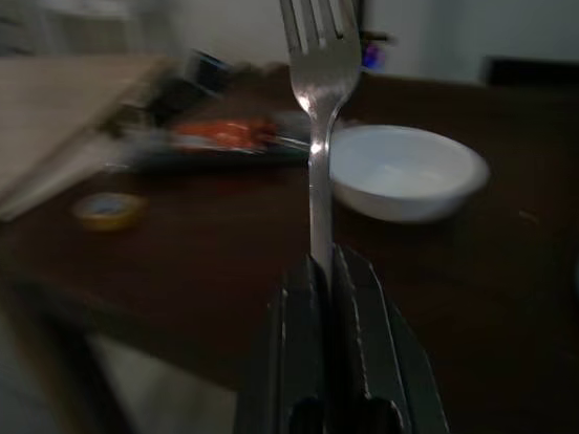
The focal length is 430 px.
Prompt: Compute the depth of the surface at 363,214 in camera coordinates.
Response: 404 millimeters

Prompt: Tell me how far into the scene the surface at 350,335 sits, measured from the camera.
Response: 76 millimeters

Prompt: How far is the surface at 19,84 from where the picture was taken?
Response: 863 millimeters

